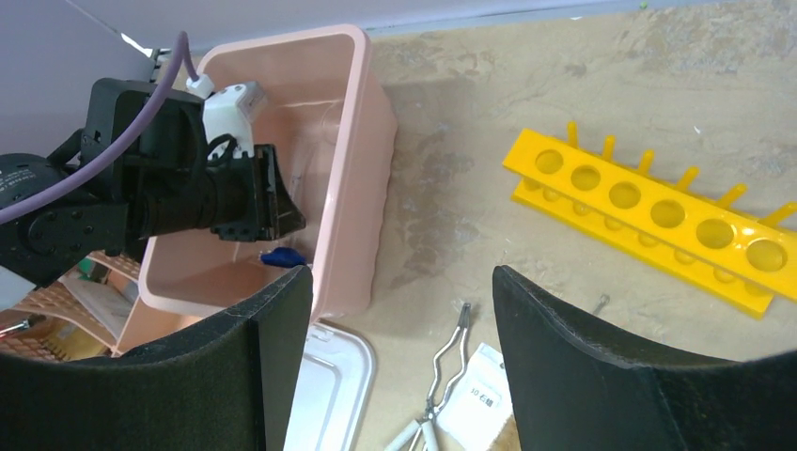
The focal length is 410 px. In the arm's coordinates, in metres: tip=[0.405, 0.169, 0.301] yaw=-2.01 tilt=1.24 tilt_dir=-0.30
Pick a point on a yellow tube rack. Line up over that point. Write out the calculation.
Yellow tube rack: at (721, 248)
Spot straight below the gripper: (510, 332)
Gap right in the image ≈ 0.160 m
Gap up in the image ≈ 0.044 m
Image right, in the arm's axes = (cos(yaw), sin(yaw)) = (cos(-2.01), sin(-2.01)) = (-0.425, -0.905)
Image up, in the arm's axes = (-sin(yaw), cos(yaw)) = (0.905, -0.425)
Move = gap right × image right + gap up × image up = 0.160 × (-0.425, -0.905) + 0.044 × (0.905, -0.425) = (-0.028, -0.164) m
New position = tip + move = (0.405, 0.169) + (-0.028, -0.164) = (0.377, 0.005) m
Length of the move = √((-0.028)² + (-0.164)²) = 0.166 m
Lined up to begin with (within 0.02 m)? 0.166 ≥ 0.02, so no
